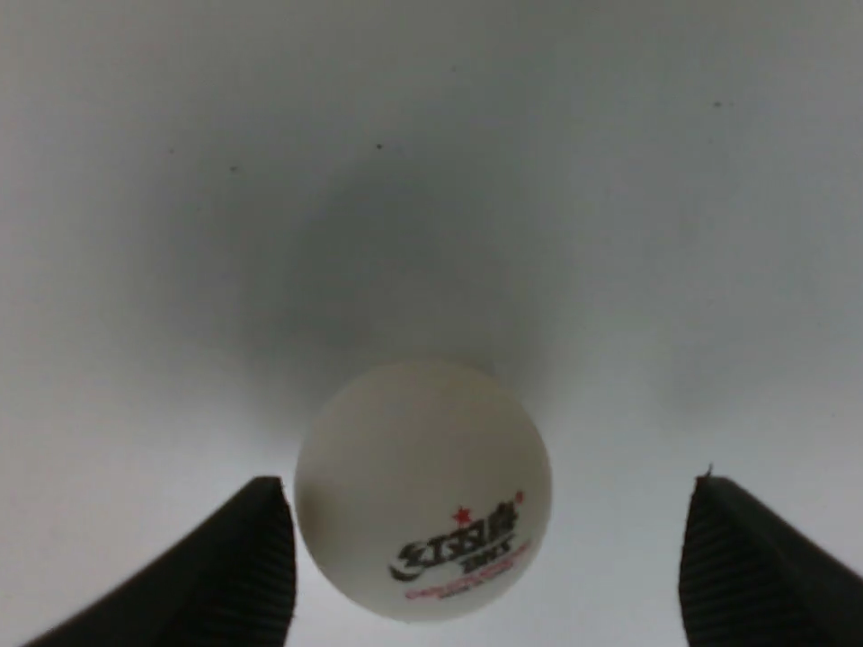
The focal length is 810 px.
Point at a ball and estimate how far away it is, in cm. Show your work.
Position in the image: (423, 461)
Edge pixels: (295, 491), (550, 491)
Apparent size = 550 - 295 = 255 px
Actual size ~ 3.8 cm
Distance = focal length * actual size / apparent size = 810 * 3.8 / 255 = 12.1 cm
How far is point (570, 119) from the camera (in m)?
0.141
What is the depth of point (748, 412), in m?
0.152
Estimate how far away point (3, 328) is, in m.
0.141
